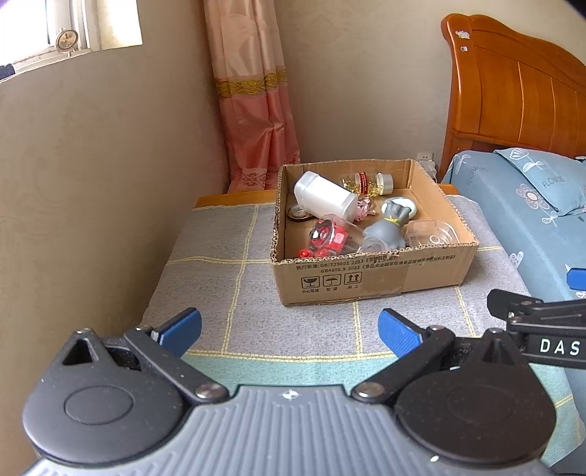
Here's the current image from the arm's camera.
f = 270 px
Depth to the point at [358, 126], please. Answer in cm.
roughly 109.5 centimetres
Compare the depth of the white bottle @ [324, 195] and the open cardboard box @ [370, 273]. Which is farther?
the white bottle
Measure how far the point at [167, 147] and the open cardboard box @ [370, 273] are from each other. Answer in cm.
roughly 49.0 centimetres
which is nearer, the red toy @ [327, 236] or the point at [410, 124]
the red toy @ [327, 236]
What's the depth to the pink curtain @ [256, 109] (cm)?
roughly 76.6 centimetres
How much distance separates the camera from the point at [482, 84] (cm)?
roughly 74.4 centimetres
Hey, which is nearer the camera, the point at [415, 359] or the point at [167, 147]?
the point at [415, 359]
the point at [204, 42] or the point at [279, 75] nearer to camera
the point at [204, 42]
